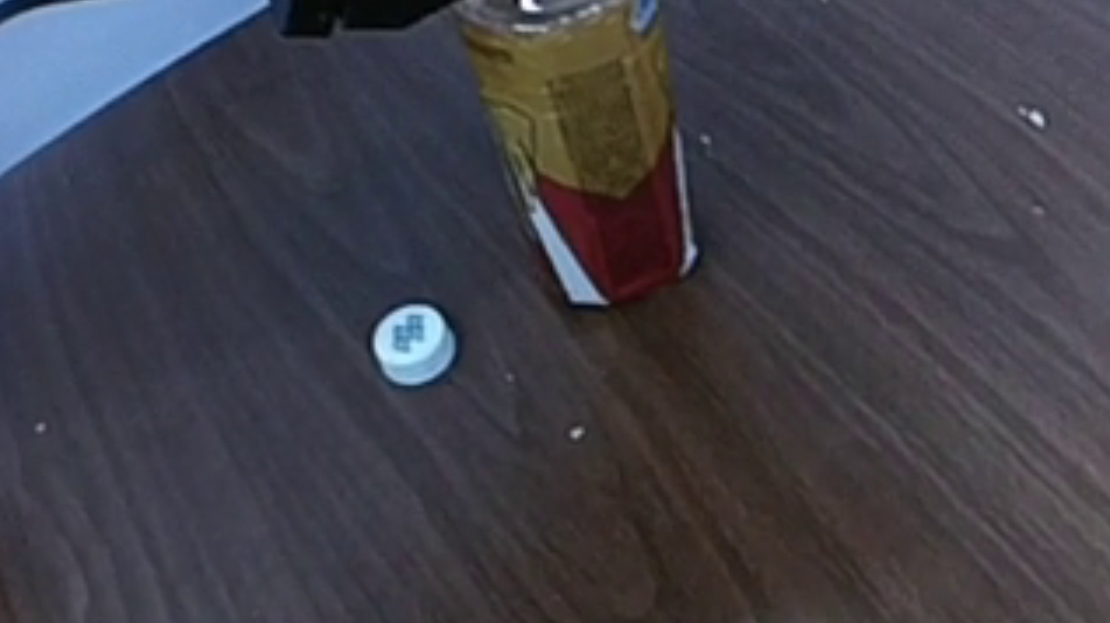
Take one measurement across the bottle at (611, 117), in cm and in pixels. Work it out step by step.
Physical size: about 5.8 cm
Edge pixels: (505, 153), (671, 97)
Size in pixels = sqrt((671 - 505)^2 + (153 - 97)^2) = 175 px
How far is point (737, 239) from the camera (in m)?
0.46
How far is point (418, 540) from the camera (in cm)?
41.3
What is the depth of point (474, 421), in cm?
43.7
